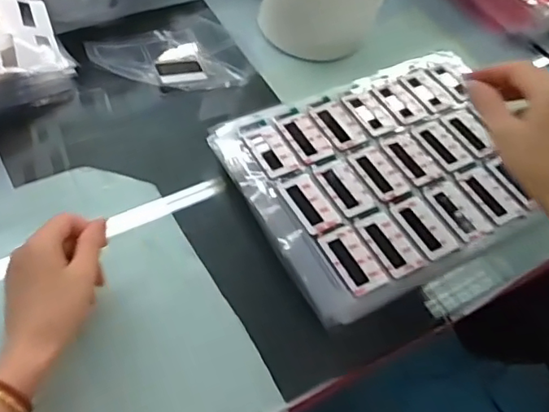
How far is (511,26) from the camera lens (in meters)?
0.778

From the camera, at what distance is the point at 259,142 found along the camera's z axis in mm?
530

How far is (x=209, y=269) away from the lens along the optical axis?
0.509 metres

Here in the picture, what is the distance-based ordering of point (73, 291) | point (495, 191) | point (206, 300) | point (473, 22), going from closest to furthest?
1. point (73, 291)
2. point (206, 300)
3. point (495, 191)
4. point (473, 22)

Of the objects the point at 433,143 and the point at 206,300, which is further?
the point at 433,143

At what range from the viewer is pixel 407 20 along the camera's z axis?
828mm

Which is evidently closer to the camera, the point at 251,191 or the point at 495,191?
the point at 251,191

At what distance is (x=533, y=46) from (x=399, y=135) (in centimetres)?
33.1

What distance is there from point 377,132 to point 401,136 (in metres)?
0.024

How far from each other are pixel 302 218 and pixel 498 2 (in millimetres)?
463

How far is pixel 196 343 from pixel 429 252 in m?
0.214

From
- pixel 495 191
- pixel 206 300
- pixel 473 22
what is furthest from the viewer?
pixel 473 22

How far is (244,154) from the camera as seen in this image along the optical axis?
0.520m

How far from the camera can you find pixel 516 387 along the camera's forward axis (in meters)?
0.894

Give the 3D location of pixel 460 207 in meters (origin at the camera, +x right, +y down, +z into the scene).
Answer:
(0.162, -0.005, 0.550)

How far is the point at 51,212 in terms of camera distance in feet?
1.648

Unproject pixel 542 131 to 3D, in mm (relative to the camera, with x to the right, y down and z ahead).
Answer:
(188, -59, 444)

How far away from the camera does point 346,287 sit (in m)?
0.480

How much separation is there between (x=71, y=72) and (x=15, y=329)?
28.8cm

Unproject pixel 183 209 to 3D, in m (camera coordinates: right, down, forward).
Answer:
(-0.090, 0.002, 0.524)

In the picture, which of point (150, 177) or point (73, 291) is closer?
point (73, 291)

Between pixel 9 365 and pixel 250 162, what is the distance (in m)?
0.268

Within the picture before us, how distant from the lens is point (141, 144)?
592 mm
